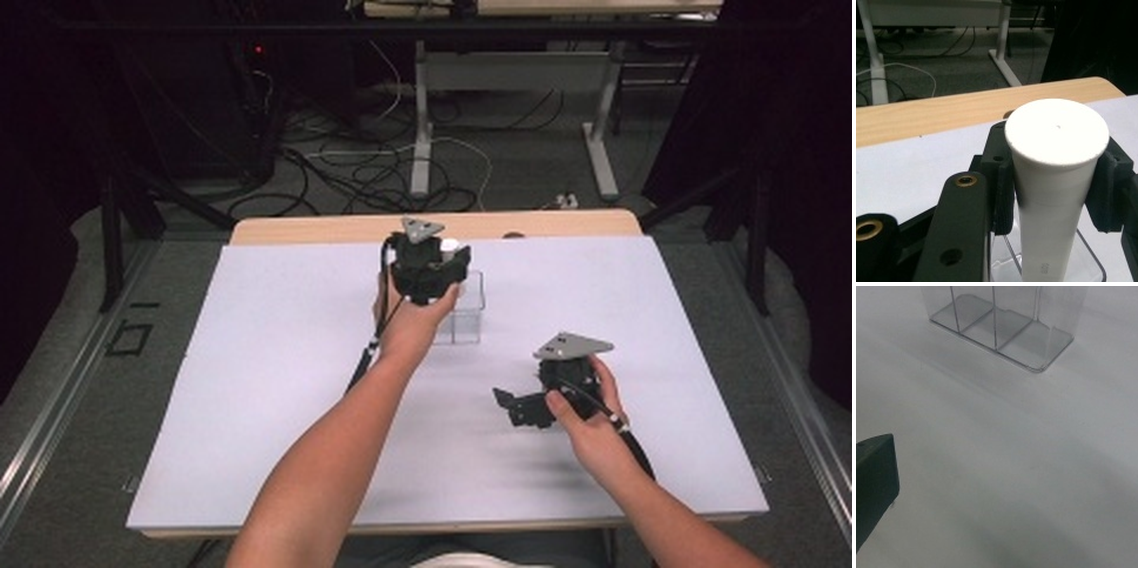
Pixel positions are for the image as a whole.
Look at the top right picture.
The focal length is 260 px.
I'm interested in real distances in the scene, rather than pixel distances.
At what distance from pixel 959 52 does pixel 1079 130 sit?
6.039ft

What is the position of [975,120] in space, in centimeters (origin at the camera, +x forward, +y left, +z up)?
(38.2, 3.1, 3.0)

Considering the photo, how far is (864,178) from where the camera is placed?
27.2 cm

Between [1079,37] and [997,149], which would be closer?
[997,149]

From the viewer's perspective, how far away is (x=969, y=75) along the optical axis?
1.607m

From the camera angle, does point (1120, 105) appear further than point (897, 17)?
No

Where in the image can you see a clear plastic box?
[1090,264]

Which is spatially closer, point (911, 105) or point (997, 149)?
point (997, 149)

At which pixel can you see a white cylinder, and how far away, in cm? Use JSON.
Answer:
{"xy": [1055, 176], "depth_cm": 7.7}

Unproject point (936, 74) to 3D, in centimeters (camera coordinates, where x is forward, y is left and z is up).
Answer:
(157.3, 35.5, 39.6)

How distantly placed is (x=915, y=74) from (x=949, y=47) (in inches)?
16.29

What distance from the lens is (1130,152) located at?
13.22 inches

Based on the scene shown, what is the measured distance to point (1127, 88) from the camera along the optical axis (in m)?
0.996

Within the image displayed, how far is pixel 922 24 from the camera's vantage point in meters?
1.486

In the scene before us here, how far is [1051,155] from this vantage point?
76 mm

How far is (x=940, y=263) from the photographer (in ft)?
0.164

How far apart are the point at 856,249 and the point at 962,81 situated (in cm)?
154.9

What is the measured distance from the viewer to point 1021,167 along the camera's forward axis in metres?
0.082

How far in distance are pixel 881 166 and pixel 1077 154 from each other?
10.05 inches
